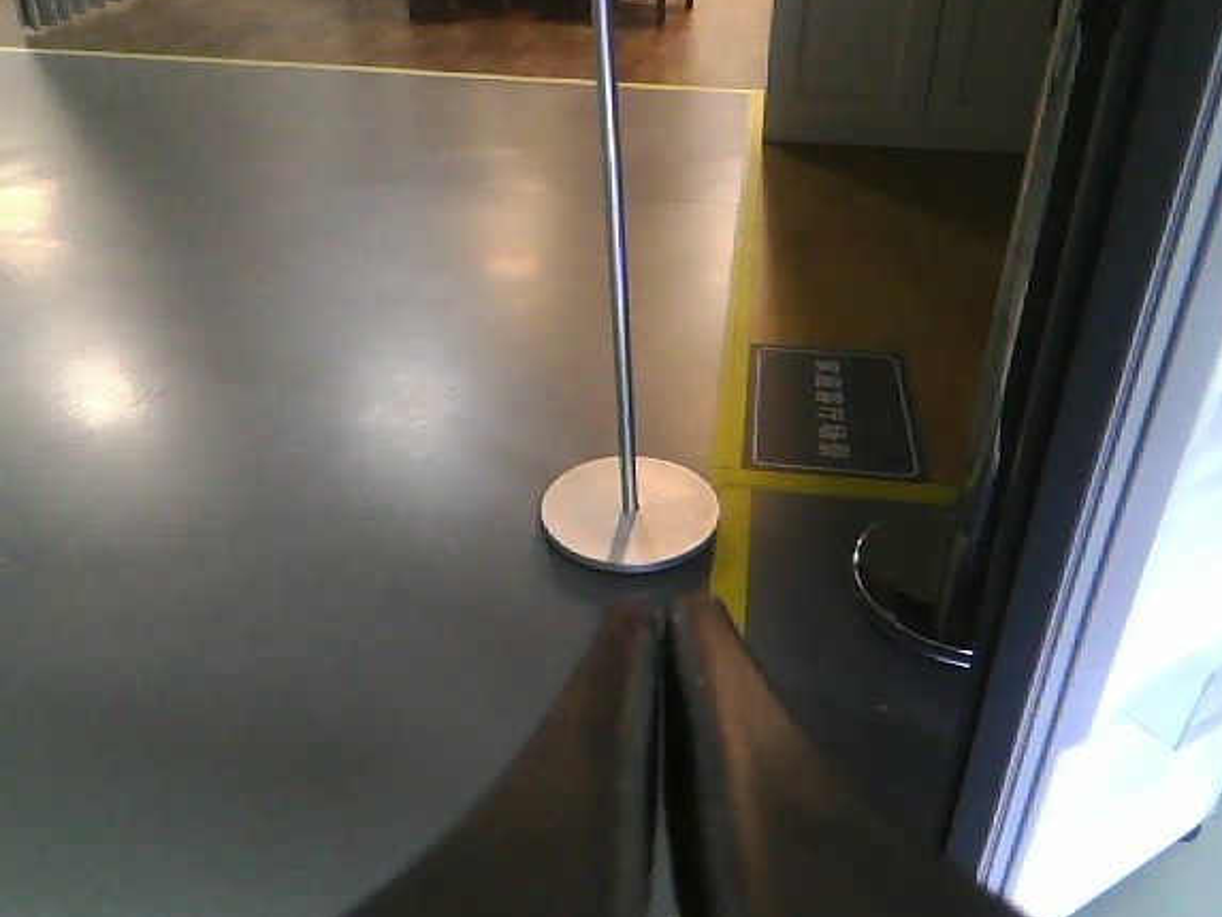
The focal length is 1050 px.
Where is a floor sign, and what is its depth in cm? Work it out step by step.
Location: (832, 414)
Edges: (751, 407), (908, 418)
Size in the image = √((908 − 751)² + (418 − 407)²) = 157 px
Actual size ≈ 28.0 cm
Distance = focal length × actual size / size in the image = 1050 × 28.0 / 157 = 187.3 cm
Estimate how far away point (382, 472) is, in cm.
172.3
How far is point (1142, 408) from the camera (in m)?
0.640
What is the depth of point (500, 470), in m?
1.726
